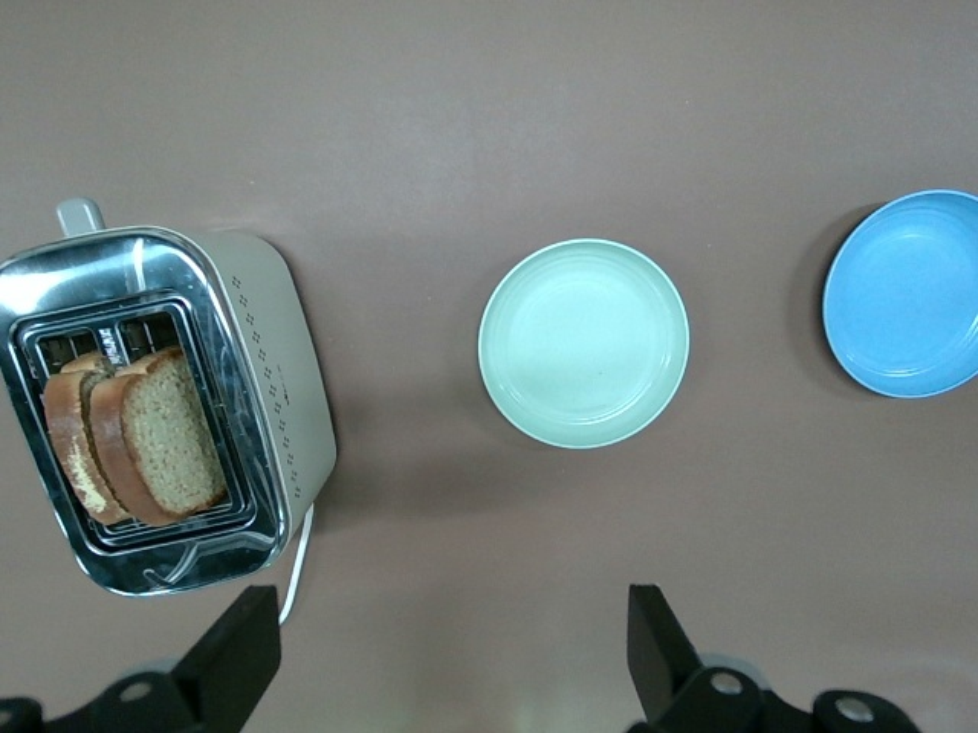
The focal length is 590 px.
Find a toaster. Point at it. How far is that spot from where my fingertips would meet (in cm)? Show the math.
Where the fingertips would meet: pixel (456, 596), depth: about 16.4 cm
Toaster: pixel (124, 293), depth: about 36.9 cm
Forward = object depth - fingertip depth = 36.9 - 16.4 = 20.5 cm
Right of the fingertips: about -22.2 cm
Down from the fingertips: about -11.2 cm
Total distance = sqrt(forward^2 + right^2 + down^2) = sqrt(20.5^2 + (-22.2)^2 + (-11.2)^2) = 32.2 cm
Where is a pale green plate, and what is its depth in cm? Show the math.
Pixel: (586, 327)
Opposite edges: (479, 344), (688, 344)
Size in pixels = 688 - 479 = 209 px
Actual size: about 19.9 cm
Distance from the camera = focal length * actual size / size in pixels = 590 * 19.9 / 209 = 56.2 cm
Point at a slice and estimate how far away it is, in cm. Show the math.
Pixel: (155, 443)
Opposite edges: (128, 366), (180, 520)
Size in pixels = sqrt((180 - 128)^2 + (520 - 366)^2) = 163 px
Actual size: about 10.2 cm
Distance from the camera = focal length * actual size / size in pixels = 590 * 10.2 / 163 = 36.9 cm
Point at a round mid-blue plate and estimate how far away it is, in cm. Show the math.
Pixel: (902, 286)
Opposite edges: (900, 199), (900, 396)
Size in pixels = 396 - 199 = 197 px
Actual size: about 19.0 cm
Distance from the camera = focal length * actual size / size in pixels = 590 * 19.0 / 197 = 56.9 cm
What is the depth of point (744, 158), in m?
0.55
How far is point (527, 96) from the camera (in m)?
0.53
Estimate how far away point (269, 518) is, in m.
0.41
